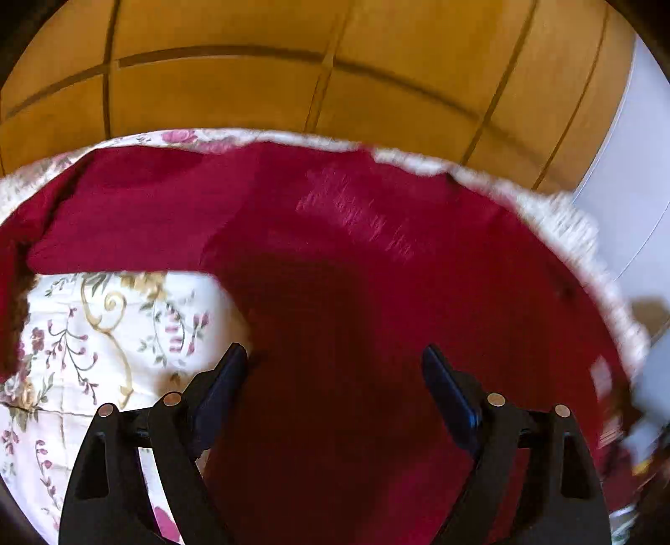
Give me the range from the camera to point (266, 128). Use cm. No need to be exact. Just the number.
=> 39
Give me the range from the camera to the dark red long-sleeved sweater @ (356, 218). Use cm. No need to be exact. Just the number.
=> 21
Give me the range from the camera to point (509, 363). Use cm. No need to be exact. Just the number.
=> 16
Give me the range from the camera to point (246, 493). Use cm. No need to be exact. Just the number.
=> 8
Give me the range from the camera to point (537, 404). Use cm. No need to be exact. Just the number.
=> 14
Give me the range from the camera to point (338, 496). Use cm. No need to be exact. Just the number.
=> 9
